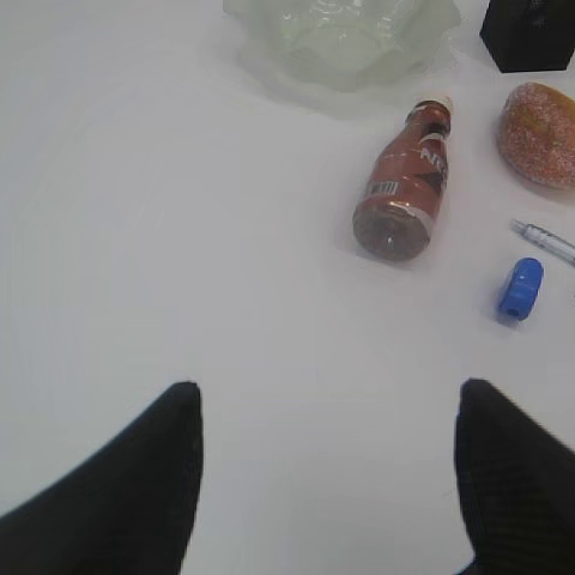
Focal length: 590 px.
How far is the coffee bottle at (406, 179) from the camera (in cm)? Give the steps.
Actual span ≈ 5.5 cm
Endpoints: (372, 169), (444, 191)
Span in the image = √((444 − 372)² + (191 − 169)²) = 75 px
Depth = focal length × actual span ÷ span in the image = 590 × 5.5 ÷ 75 = 43.3 cm
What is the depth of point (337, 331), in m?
0.399
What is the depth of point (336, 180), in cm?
48.7
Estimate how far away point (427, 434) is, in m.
0.359
